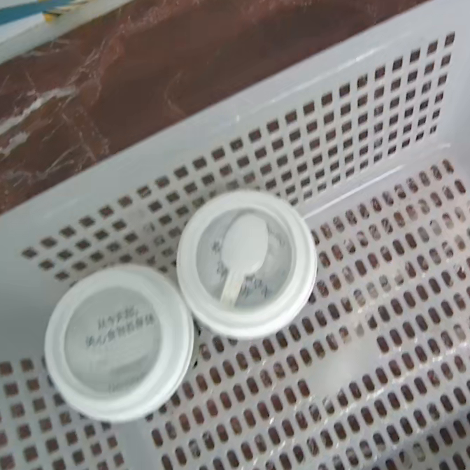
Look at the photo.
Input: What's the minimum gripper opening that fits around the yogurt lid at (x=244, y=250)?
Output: Maybe 6.9 cm.
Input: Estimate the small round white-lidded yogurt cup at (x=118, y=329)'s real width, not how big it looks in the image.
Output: That'd be about 7.0 cm.
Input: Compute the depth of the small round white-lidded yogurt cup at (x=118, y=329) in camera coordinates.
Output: It's 23.3 cm away.
